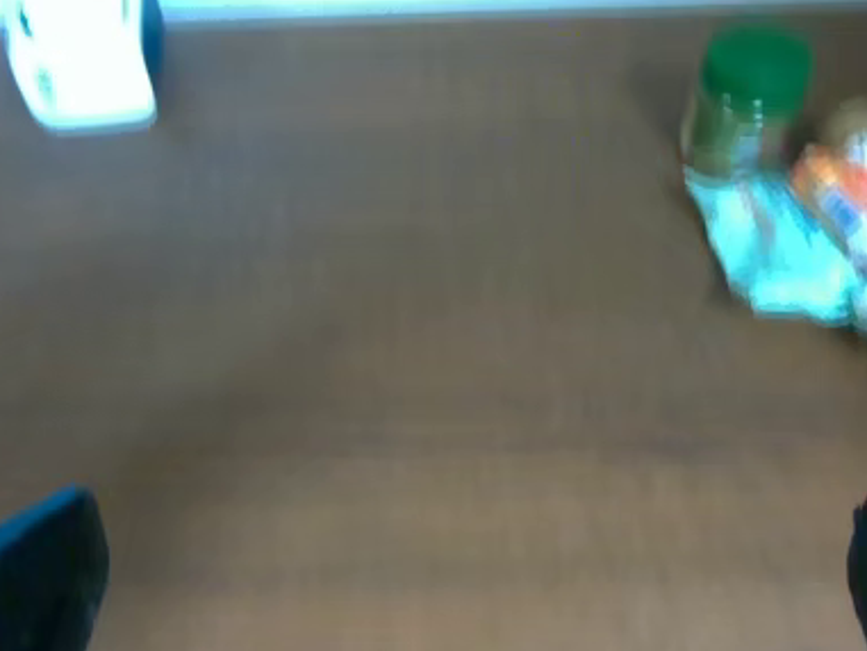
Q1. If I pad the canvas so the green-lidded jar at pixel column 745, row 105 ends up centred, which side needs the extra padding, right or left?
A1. right

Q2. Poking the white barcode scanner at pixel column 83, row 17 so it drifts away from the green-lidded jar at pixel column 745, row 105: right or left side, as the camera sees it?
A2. right

